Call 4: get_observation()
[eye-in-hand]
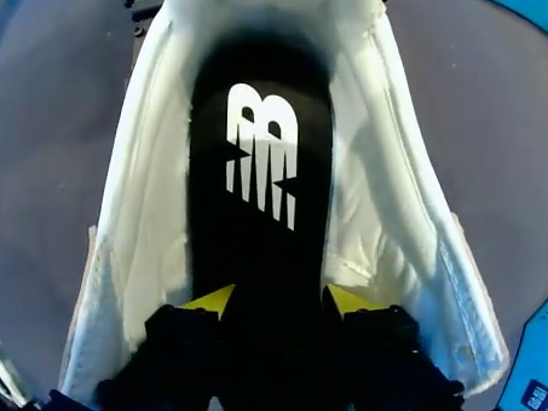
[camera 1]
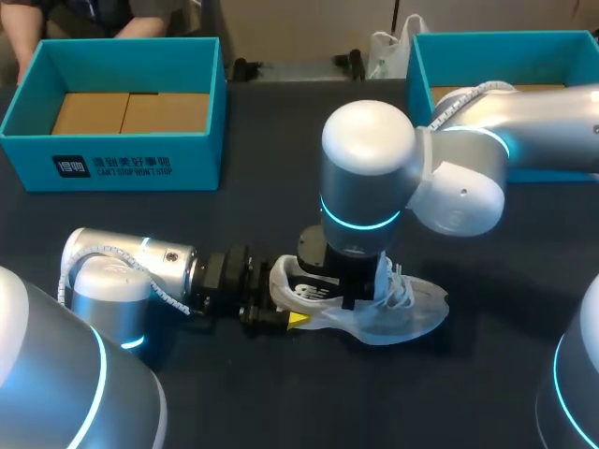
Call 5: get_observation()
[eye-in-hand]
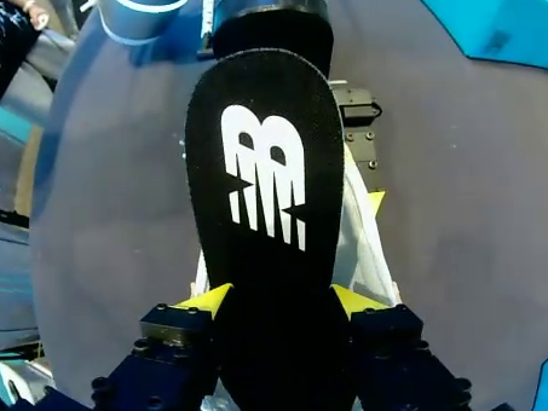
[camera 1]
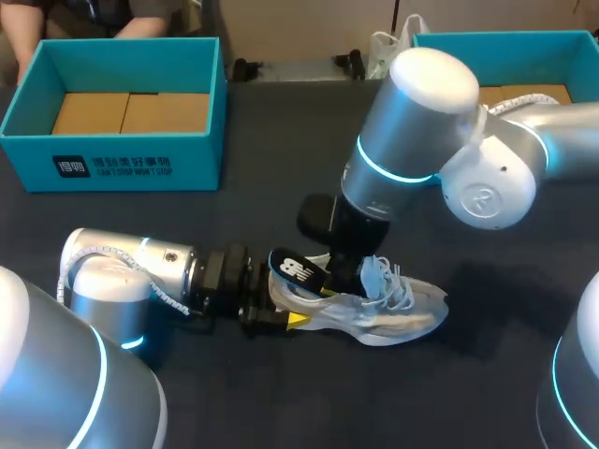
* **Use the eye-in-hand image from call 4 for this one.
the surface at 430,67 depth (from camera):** 5.7 in.
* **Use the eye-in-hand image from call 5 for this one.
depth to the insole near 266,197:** 4.0 in.
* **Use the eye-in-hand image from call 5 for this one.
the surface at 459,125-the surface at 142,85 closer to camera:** The surface at 459,125.
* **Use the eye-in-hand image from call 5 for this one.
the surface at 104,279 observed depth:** 8.3 in.
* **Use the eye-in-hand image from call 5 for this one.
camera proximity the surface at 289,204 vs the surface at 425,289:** The surface at 289,204.
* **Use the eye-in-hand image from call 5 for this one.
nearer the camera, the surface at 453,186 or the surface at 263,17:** The surface at 263,17.
